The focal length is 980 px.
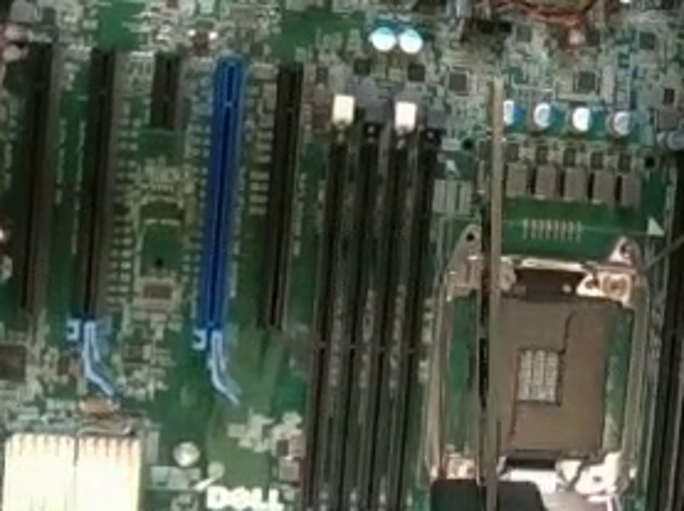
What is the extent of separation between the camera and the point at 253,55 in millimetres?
336

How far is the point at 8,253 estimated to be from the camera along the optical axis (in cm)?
33.5

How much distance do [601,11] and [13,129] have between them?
0.206 metres

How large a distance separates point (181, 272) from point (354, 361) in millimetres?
67

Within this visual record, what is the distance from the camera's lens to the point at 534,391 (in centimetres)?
34.5

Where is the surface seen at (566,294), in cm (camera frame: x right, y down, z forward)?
(8.1, 1.4, 34.4)

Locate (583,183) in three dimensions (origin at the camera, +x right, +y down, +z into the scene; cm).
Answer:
(8.5, -2.5, 33.8)

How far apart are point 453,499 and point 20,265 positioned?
0.761 feet

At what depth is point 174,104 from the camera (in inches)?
12.95

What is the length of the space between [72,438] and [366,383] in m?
0.102

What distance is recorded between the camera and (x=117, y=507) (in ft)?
1.119

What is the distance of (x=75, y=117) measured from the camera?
0.333 meters

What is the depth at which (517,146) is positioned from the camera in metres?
0.340

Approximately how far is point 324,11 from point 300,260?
0.087 metres

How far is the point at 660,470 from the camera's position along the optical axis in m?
0.350

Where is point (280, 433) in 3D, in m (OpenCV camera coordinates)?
(-0.021, 0.062, 0.344)

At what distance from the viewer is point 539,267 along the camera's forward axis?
1.124ft

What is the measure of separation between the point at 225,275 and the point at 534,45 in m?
0.134
